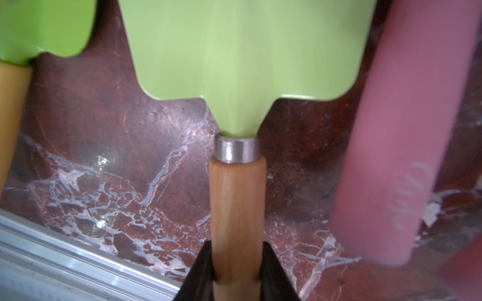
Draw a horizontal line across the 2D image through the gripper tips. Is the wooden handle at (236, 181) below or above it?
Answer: The wooden handle at (236, 181) appears above the gripper tips in the 2D image.
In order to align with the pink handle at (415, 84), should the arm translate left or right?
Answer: Pretty sure it's right.
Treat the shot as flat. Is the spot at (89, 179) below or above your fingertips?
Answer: The spot at (89, 179) appears above the fingertips in the shot.
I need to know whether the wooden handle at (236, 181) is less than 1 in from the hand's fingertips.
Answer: no
